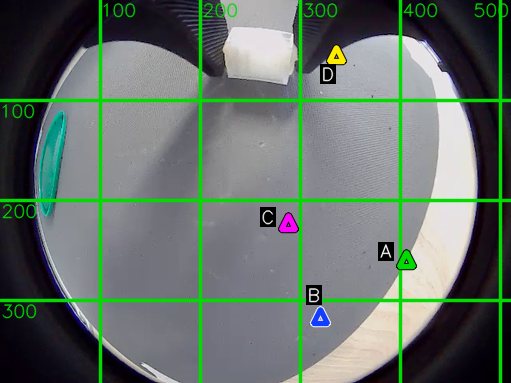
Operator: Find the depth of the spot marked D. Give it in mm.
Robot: 84 millimetres
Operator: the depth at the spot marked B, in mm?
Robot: 68 millimetres
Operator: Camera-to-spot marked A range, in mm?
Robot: 70 millimetres
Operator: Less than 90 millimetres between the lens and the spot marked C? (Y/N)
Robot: Y
